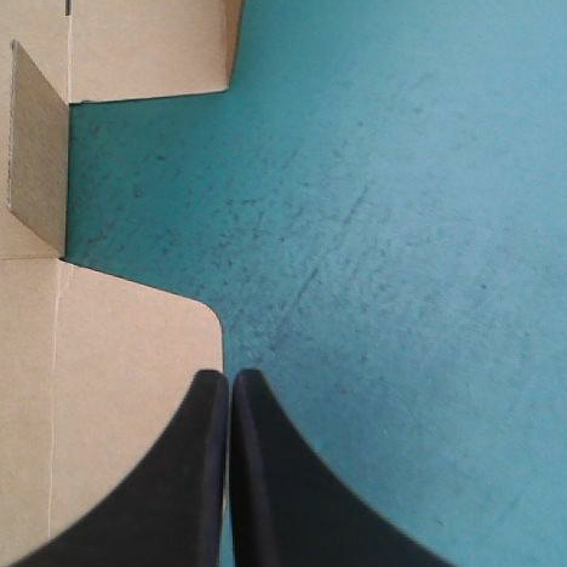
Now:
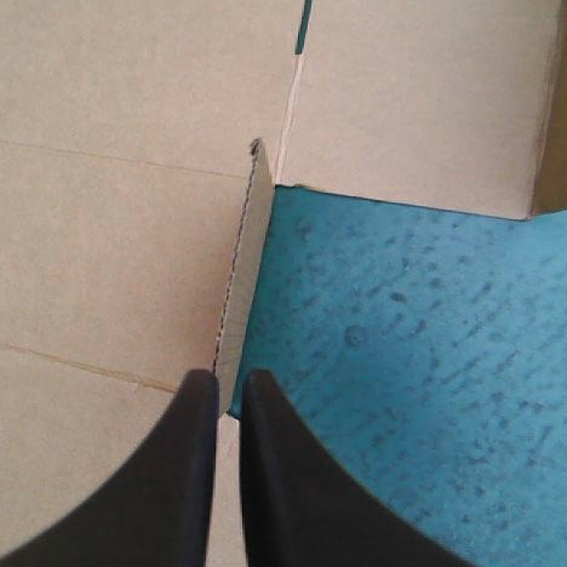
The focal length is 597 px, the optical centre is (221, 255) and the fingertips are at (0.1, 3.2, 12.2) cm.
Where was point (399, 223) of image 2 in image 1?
[152, 111]
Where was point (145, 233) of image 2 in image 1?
out of view
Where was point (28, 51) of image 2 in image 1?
out of view
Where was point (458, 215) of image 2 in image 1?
[186, 97]
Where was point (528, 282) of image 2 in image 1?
[234, 128]
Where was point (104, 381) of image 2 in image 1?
out of view
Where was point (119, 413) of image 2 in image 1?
out of view
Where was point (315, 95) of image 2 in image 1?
[84, 40]
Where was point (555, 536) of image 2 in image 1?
[278, 276]
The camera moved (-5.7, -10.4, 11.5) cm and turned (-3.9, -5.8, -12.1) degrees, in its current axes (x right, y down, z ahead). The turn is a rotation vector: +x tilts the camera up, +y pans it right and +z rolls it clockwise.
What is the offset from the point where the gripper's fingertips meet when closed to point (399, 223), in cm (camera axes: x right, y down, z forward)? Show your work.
Same point in image 1: (152, 111)
Lens distortion: small
Corrected for the turn = (152, 111) rotated by (3.9, 5.8, 12.1) degrees = (248, 63)
Parallax in y = 63 − 223 = -160 px
Pixels from centre = 63 − 255 = -192 px
Depth = (focal length × move down − pixels from centre × move ahead) / parallax = (597 × (-10.4) − (-192) × 11.5) / (-160) = (-6208.8 − (-2208)) / (-160) = -4000.8 / (-160) = 25.0 cm
Right of the camera = (x − centre x) × depth / focal length = (399 − 221) × 25.0 / 597 = 7.5 cm
Down from the camera = (y − centre y) × depth / focal length = (223 − 255) × 25.0 / 597 = -1.3 cm
Offset = (right, down, depth) − fingertips = (7.5, -1.3, 25.0) − (0.1, 3.2, 12.2) = (7.4, -4.5, 12.8) cm
Between the fingers? no
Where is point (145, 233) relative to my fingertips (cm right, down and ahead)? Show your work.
Same point in image 1: out of view, so can't triangulate
Depth by eye ≈ 27.4 cm
Right of the camera = (x − centre x) × depth / focal length = (145 − 221) × 27.4 / 597 = -3.5 cm
Down from the camera = (y − centre y) × depth / focal length = (233 − 255) × 27.4 / 597 = -1.0 cm
Offset = (right, down, depth) − fingertips = (-3.5, -1.0, 27.4) − (0.1, 3.2, 12.2) = (-3.6, -4.2, 15.2) cm
Between the fingers? no
